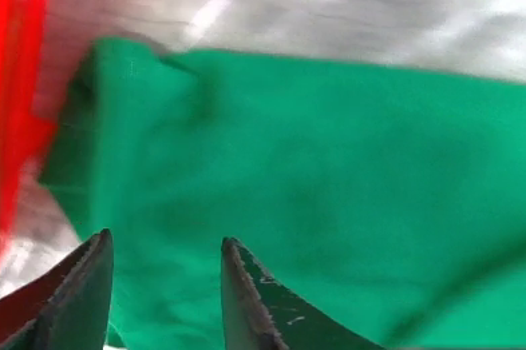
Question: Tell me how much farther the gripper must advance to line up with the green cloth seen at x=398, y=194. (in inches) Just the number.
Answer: 0.7

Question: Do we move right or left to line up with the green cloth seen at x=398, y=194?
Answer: right

